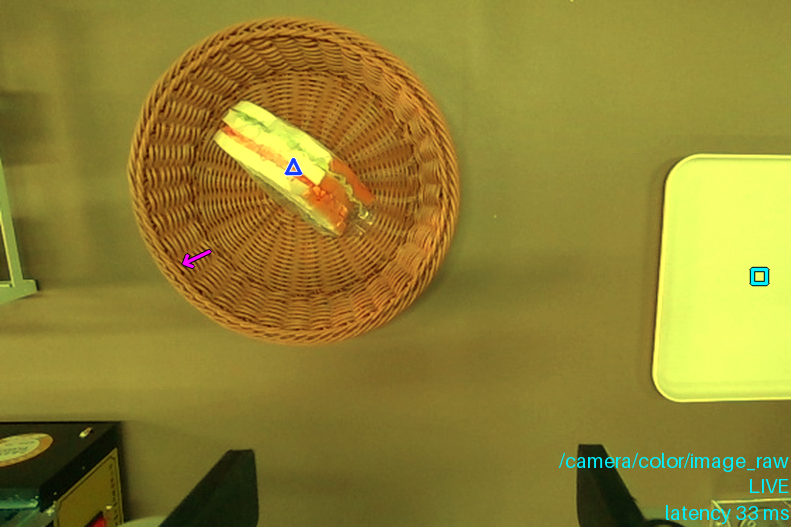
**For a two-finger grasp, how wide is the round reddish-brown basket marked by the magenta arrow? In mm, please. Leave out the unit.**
297

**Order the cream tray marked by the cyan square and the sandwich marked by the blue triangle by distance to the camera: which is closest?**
sandwich

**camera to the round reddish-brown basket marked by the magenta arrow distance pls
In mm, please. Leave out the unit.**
512

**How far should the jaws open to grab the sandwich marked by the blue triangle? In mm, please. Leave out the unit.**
58

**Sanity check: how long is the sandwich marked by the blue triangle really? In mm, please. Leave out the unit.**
165

